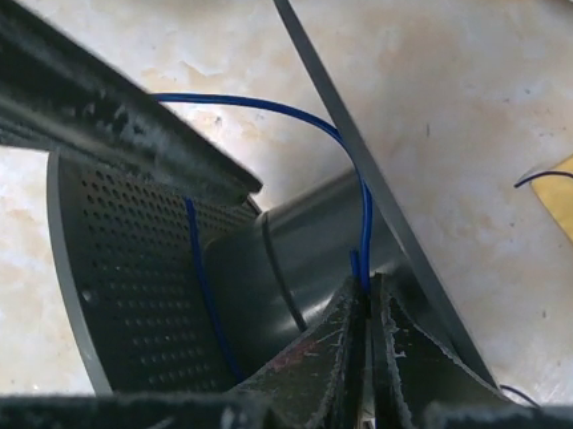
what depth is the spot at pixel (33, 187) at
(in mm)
356
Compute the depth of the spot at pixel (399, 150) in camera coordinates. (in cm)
30.2
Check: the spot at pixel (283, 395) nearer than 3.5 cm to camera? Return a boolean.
false
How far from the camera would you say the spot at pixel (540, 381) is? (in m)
0.273
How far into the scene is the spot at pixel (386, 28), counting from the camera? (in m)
0.310
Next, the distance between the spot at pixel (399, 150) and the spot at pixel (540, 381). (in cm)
14.0
